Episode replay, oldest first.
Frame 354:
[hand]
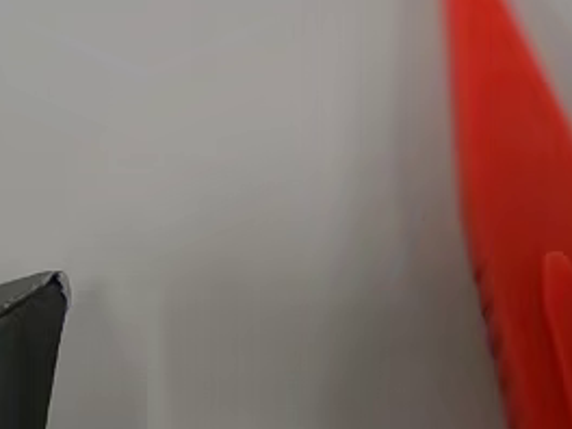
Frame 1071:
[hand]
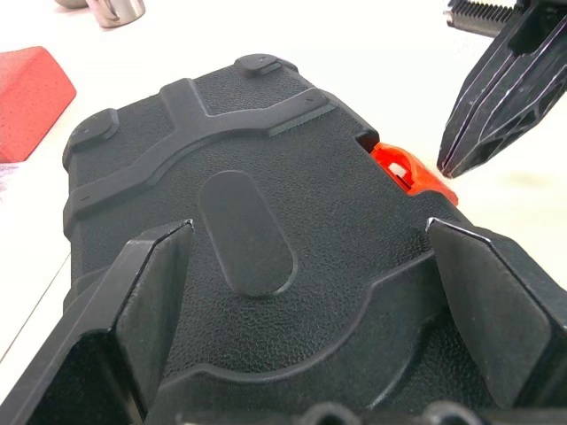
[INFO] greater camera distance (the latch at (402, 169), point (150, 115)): point (150, 115)
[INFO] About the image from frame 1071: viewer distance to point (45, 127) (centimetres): 29.8
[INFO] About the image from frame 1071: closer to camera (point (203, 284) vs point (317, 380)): point (317, 380)
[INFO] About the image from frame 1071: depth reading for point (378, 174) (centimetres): 12.6
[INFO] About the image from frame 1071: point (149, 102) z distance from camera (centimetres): 19.0
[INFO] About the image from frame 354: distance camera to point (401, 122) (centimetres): 12.6
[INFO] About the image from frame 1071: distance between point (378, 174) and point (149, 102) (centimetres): 13.3
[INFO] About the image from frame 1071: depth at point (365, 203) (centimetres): 11.9
